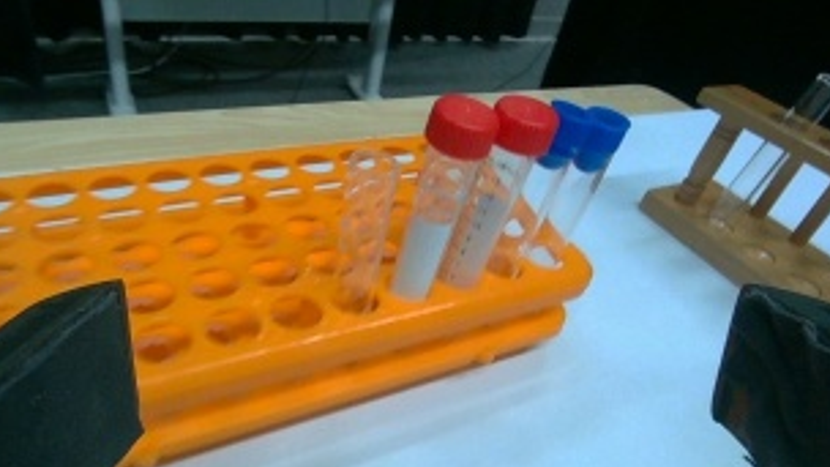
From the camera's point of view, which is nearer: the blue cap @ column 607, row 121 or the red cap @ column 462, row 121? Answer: the red cap
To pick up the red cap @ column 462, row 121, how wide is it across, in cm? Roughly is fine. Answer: roughly 2 centimeters
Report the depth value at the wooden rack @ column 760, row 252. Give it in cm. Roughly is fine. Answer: roughly 35 centimeters
